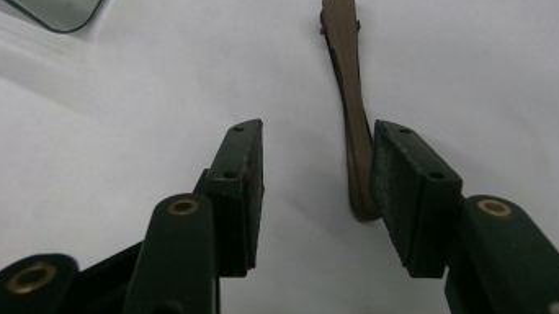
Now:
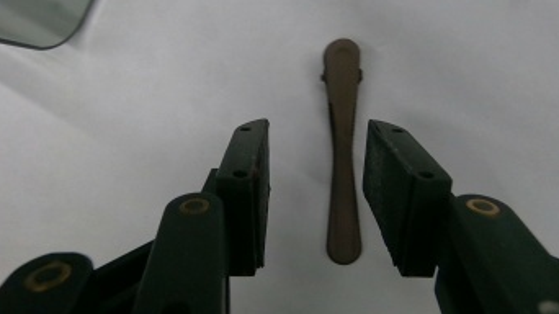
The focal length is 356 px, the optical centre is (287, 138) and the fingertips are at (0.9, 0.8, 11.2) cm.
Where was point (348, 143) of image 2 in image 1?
[356, 89]
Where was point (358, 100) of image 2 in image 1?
[359, 50]
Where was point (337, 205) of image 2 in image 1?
[354, 153]
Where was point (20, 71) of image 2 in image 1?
[26, 66]
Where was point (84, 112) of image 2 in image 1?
[88, 97]
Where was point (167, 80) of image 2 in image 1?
[172, 58]
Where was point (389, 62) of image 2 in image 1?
[383, 21]
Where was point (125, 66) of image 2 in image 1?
[131, 50]
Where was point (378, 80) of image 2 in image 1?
[375, 39]
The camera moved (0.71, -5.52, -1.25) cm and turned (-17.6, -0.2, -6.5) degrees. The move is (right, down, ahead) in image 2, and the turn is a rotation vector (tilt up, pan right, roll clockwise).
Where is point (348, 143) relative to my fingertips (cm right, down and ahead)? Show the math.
Same point in image 1: (356, 89)
Lens distortion: small
With the camera's turn undone = (356, 89) rotated by (17.6, 0.2, 6.5) degrees = (376, -22)
Shift in y = -22 − 143 = -165 px
Pixels from centre = -22 − 138 = -160 px
Depth = (focal length × move down − pixels from centre × move ahead) ÷ shift = (356 × (-5.52) − (-160) × (-1.25)) ÷ (-165) = (-1965.12 − 200) ÷ (-165) = -2165.12 ÷ (-165) = 13.1 cm
Right of the camera = (x − centre x) × depth ÷ focal length = (348 − 287) × 13.1 ÷ 356 = 2.2 cm
Down from the camera = (y − centre y) × depth ÷ focal length = (143 − 138) × 13.1 ÷ 356 = 0.2 cm
From the fingertips = (right, down, depth) − fingertips = (2.2, 0.2, 13.1) − (0.9, 0.8, 11.2) = (1.3, -0.6, 1.9) cm
Between the fingers? no
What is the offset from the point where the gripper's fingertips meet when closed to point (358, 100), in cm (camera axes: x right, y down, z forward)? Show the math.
Same point in image 1: (359, 50)
Lens distortion: small
With the camera's turn undone = (359, 50) rotated by (17.6, 0.2, 6.5) degrees = (388, -69)
Shift in y = -69 − 100 = -169 px
Pixels from centre = -69 − 138 = -207 px
Depth = (focal length × move down − pixels from centre × move ahead) ÷ shift = (356 × (-5.52) − (-207) × (-1.25)) ÷ (-169) = (-1965.12 − 258.75) ÷ (-169) = -2223.87 ÷ (-169) = 13.2 cm
Right of the camera = (x − centre x) × depth ÷ focal length = (358 − 287) × 13.2 ÷ 356 = 2.6 cm
Down from the camera = (y − centre y) × depth ÷ focal length = (100 − 138) × 13.2 ÷ 356 = -1.4 cm
From the fingertips = (right, down, depth) − fingertips = (2.6, -1.4, 13.2) − (0.9, 0.8, 11.2) = (1.7, -2.2, 2.0) cm
Between the fingers? no
